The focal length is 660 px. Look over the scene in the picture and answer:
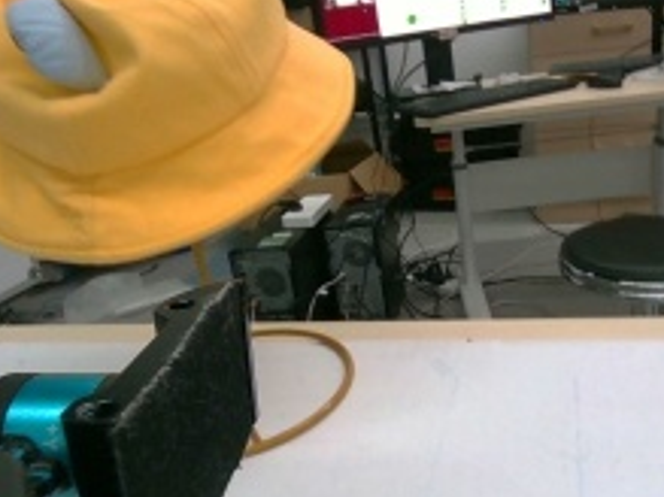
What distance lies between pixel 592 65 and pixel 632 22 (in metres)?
0.720

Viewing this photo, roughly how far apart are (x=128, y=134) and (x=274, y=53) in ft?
0.275

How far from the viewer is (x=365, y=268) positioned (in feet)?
6.118

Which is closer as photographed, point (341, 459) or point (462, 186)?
point (341, 459)

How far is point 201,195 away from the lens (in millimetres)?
309

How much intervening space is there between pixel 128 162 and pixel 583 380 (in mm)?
270

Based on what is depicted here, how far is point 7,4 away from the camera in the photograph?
292 mm

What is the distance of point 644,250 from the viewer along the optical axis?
112.2 cm

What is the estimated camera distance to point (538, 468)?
306 millimetres

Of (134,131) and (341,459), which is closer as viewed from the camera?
(134,131)

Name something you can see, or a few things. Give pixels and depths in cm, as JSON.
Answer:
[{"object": "hat", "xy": [140, 98], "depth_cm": 28.8}]

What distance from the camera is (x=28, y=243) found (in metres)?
0.311

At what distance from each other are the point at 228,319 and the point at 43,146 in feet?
0.770

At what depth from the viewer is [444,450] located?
334 millimetres

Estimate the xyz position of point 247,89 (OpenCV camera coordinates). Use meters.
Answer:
(-0.037, -0.072, 0.314)

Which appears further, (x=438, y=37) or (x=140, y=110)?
(x=438, y=37)

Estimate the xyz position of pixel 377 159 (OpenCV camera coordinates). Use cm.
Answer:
(20.7, -38.6, 290.2)

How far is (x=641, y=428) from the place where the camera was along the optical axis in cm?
31.9
